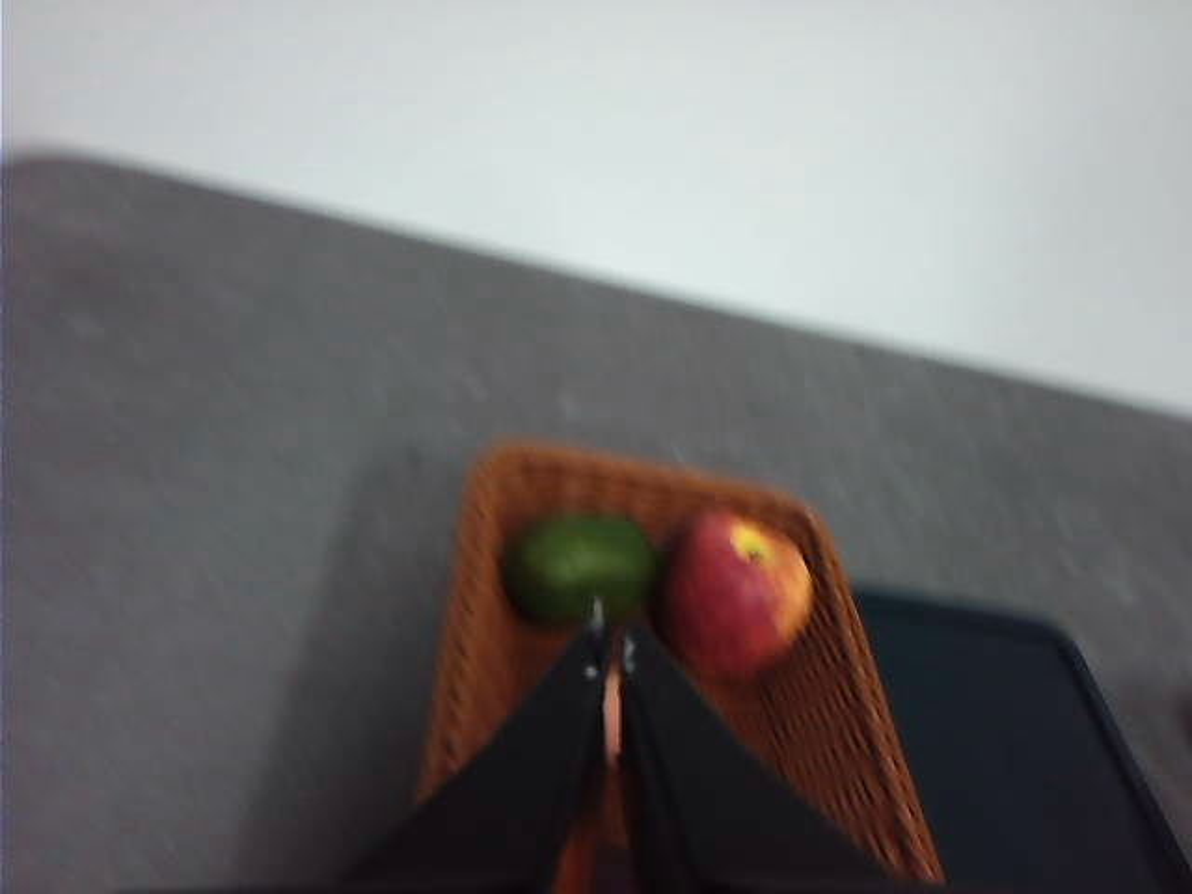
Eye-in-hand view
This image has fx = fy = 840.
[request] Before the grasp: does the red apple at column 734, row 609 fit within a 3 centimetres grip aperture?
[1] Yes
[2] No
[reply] 2
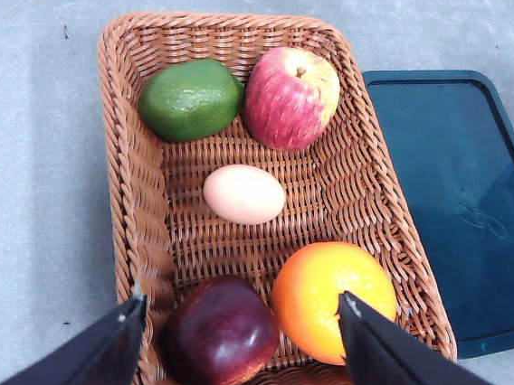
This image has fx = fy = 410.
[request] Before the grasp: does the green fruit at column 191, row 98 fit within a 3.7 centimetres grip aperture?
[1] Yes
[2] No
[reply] 2
